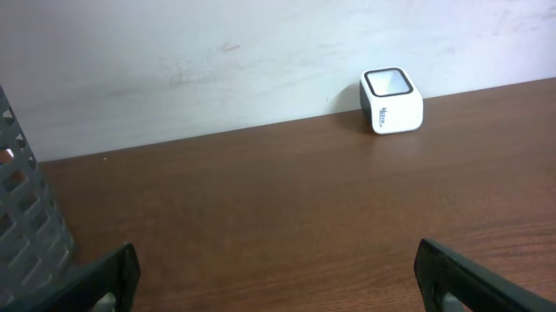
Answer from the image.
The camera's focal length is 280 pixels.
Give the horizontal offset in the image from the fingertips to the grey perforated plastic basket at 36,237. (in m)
left by 0.234

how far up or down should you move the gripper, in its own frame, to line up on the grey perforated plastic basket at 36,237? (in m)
down by 0.115

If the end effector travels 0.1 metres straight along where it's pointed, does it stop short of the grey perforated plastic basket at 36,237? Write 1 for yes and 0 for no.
1

